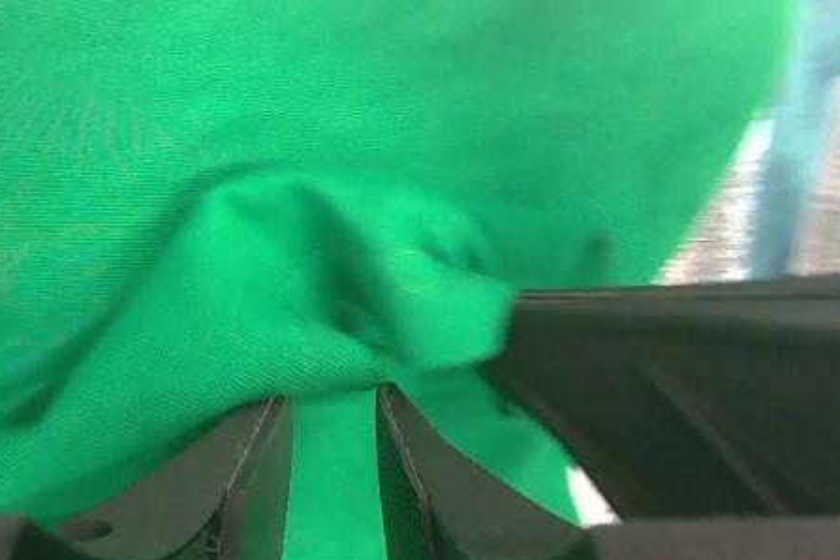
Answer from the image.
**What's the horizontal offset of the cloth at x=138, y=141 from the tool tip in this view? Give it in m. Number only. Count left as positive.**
0.034

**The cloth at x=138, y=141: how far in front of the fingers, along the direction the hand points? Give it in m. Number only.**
0.025

